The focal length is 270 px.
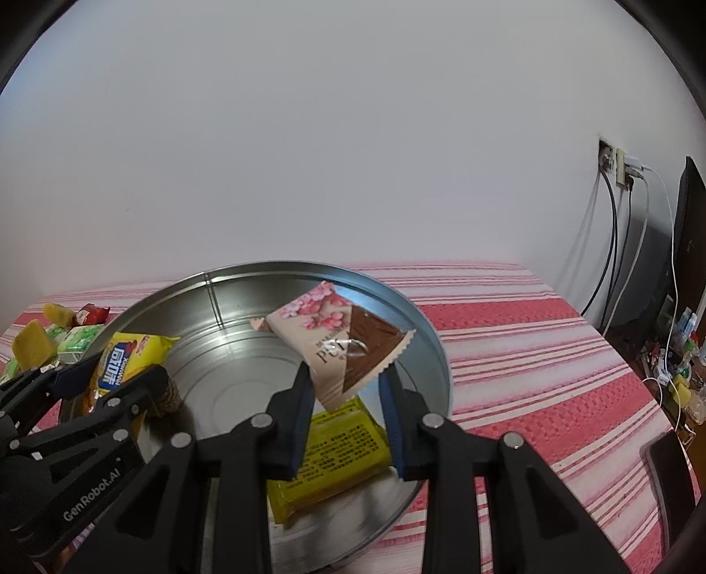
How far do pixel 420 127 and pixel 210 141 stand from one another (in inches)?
11.33

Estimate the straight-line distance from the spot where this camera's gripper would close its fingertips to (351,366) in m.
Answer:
0.016

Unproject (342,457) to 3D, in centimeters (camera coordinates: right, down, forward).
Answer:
(-0.2, 8.9, 13.4)

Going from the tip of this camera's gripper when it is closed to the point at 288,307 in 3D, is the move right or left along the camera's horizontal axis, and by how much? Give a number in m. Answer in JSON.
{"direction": "left", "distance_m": 0.031}

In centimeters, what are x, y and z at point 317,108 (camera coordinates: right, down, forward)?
(-3.7, -24.4, 28.7)

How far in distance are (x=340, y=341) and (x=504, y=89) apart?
432 mm

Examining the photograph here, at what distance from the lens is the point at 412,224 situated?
38.1cm

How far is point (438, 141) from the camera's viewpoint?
315 millimetres

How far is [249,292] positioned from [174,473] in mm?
226

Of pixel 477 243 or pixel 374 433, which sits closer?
pixel 374 433

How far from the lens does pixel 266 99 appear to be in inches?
10.77

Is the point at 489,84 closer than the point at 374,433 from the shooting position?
No

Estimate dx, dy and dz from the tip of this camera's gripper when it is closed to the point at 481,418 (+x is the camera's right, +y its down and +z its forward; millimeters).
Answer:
(98, 51, 39)

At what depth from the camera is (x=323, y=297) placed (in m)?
0.141

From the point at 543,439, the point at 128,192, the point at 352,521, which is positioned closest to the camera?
the point at 352,521

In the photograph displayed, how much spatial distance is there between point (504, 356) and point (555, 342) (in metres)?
0.083

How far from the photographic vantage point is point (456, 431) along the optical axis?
72 mm

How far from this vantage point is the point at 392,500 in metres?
0.118

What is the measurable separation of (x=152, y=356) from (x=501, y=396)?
248 millimetres

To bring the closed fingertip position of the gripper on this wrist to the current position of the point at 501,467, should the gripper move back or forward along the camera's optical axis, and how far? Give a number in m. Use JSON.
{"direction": "back", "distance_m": 0.072}

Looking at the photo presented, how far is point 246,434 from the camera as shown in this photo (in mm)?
71

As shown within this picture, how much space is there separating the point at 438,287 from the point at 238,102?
36.7 centimetres

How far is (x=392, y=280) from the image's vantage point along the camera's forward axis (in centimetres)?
36.5

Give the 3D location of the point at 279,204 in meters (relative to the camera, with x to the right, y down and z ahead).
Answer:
(-0.092, -0.132, 0.356)

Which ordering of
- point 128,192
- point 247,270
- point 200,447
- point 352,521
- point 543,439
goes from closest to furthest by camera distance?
point 200,447 < point 352,521 < point 543,439 < point 247,270 < point 128,192

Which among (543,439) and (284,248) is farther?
(284,248)

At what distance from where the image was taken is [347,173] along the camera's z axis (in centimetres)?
33.8
